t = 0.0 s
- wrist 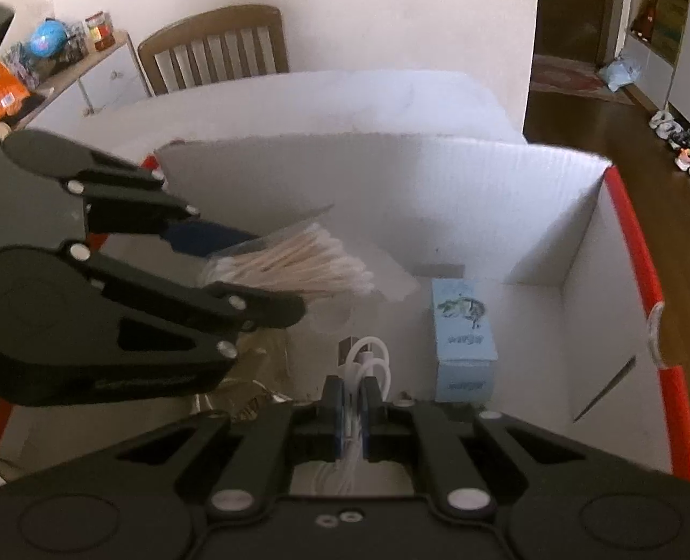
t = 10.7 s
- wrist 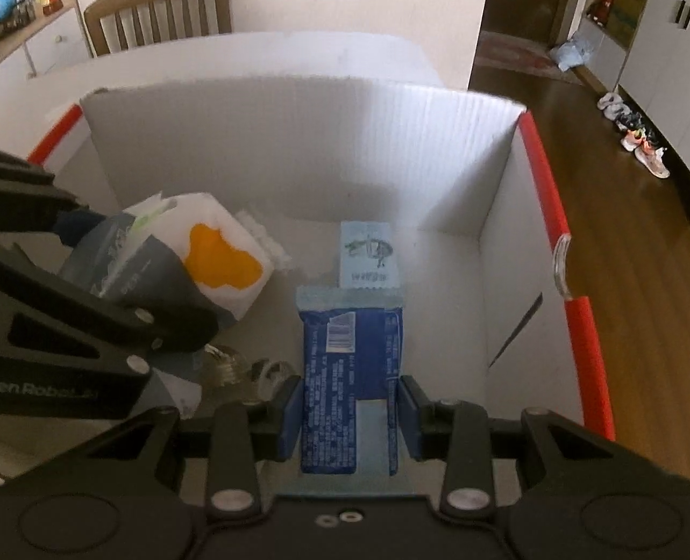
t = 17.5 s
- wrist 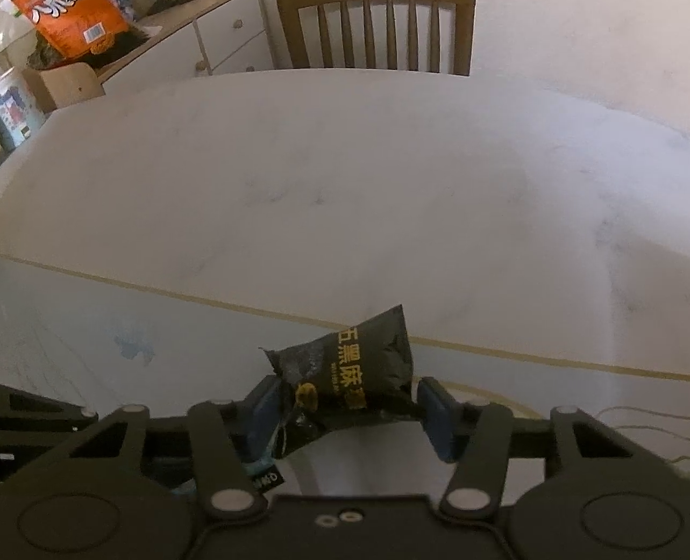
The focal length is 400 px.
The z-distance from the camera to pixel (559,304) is 7.2 in.
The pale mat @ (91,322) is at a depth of 7.2 in.
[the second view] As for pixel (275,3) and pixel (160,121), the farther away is pixel (275,3).
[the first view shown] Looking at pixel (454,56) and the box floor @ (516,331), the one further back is pixel (454,56).
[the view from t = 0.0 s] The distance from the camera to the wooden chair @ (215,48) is 39.4 in.
